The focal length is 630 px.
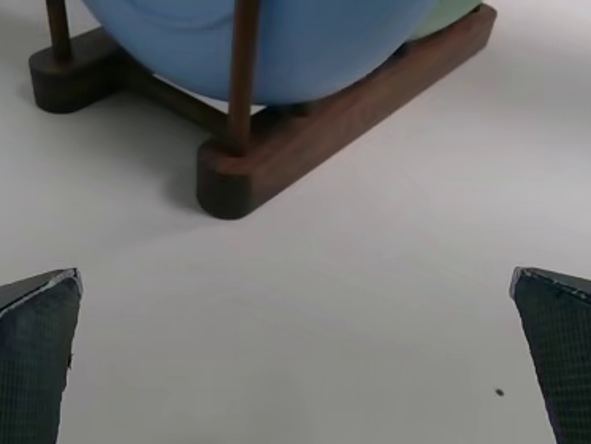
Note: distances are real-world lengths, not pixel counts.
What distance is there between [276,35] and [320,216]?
0.068 m

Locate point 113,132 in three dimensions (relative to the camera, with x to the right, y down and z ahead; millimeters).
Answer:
(-74, -37, 248)

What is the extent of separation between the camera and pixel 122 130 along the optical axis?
0.820 feet

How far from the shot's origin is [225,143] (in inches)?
8.57

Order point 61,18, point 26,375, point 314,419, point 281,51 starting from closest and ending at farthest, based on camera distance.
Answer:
point 26,375, point 314,419, point 281,51, point 61,18

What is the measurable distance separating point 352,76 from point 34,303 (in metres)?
0.156

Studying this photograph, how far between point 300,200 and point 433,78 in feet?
0.386

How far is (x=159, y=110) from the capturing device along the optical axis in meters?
0.265

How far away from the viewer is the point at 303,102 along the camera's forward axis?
9.50 inches

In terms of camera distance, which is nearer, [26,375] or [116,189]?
[26,375]

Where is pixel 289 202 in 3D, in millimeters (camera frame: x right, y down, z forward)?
(-3, -7, 232)

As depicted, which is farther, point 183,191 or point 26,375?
point 183,191

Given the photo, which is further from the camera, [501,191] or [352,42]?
[501,191]

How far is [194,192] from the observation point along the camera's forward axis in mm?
228

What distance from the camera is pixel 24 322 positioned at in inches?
3.01

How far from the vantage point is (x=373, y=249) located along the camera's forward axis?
0.713 feet

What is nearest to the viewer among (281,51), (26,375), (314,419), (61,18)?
(26,375)

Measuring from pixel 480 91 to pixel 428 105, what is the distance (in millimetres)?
34

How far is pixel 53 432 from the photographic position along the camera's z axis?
85mm

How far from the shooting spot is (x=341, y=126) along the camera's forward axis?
254 millimetres

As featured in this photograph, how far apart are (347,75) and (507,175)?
0.091 meters

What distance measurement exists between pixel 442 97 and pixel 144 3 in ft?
0.499

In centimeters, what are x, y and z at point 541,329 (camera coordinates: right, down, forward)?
(3.7, 1.6, 9.6)
